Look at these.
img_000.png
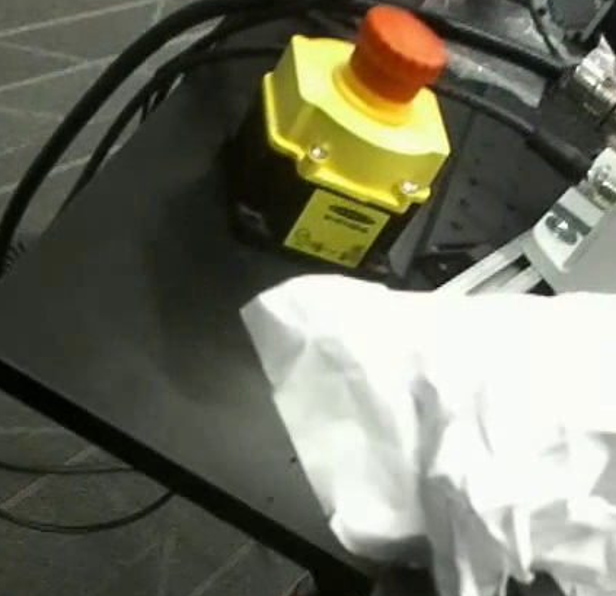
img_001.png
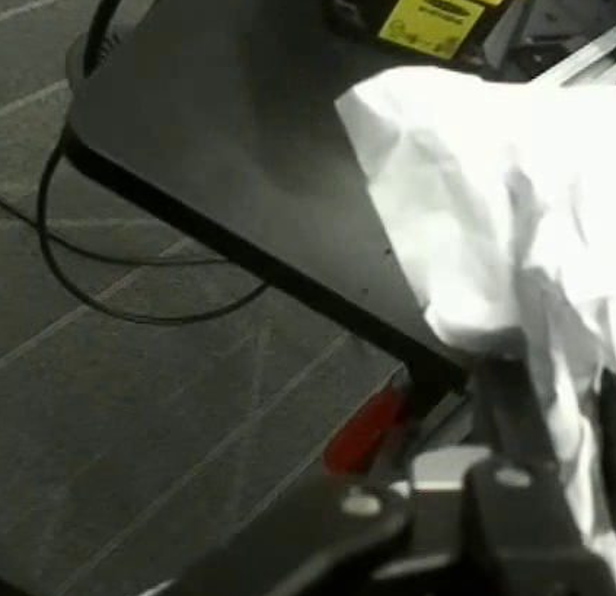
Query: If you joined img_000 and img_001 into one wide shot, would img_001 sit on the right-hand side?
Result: No
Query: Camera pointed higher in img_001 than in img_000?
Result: No
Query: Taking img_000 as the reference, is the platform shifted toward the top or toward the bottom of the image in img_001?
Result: Toward the top
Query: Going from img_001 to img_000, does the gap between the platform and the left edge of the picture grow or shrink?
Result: Shrink
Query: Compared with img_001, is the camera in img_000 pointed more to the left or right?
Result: Right
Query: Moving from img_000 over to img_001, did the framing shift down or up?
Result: Down
